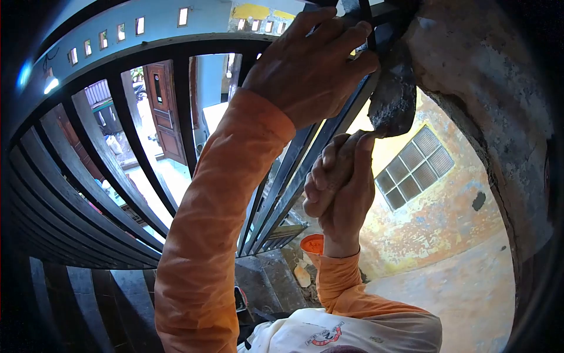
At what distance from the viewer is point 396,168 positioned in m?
1.33

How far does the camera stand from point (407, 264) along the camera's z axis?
1329 mm

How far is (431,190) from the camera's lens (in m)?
1.03

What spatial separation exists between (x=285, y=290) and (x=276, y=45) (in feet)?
5.75

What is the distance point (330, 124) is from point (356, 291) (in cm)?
33.7

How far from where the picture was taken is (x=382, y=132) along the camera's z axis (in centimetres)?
22.1

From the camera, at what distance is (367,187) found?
0.680 ft

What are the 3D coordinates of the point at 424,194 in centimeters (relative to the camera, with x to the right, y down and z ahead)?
(110.9, 11.1, 110.3)

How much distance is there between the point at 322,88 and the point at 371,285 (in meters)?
2.21

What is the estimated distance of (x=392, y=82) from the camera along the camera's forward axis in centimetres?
19.8

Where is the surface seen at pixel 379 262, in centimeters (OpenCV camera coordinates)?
(106.0, 90.0, 164.8)

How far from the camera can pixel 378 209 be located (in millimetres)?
1590

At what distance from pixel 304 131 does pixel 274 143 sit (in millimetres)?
154

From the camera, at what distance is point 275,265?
1.58 meters

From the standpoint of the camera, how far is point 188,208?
0.15m

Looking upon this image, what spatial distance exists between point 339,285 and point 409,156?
1.31m

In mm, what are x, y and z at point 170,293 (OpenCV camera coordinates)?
(-121, 122, 138)
